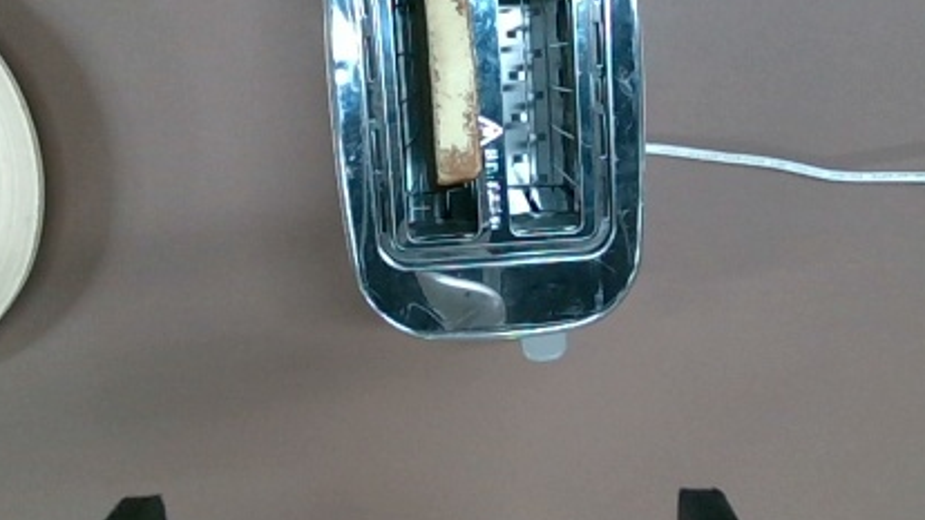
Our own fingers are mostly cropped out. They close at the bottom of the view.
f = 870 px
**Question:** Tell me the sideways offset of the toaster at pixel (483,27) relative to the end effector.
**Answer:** Right: 0.015 m

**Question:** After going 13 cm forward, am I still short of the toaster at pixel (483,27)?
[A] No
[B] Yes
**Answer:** B

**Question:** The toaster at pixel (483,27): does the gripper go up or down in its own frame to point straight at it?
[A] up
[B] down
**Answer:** A

